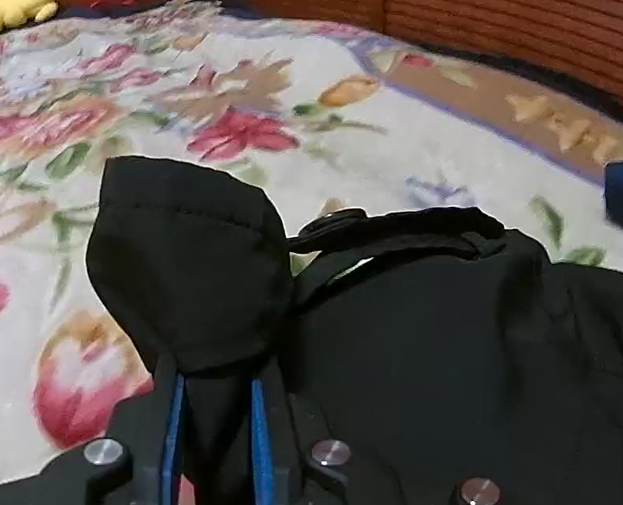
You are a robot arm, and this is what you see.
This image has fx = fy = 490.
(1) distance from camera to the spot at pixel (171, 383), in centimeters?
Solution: 9.3 centimeters
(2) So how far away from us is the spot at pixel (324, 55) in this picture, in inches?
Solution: 28.7 inches
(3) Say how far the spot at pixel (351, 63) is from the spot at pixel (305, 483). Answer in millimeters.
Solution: 707 millimeters
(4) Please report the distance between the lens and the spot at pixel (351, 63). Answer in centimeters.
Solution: 70.2 centimeters
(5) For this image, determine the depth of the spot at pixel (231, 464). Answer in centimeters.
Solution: 9.8 centimeters
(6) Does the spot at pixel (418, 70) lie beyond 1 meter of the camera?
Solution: No
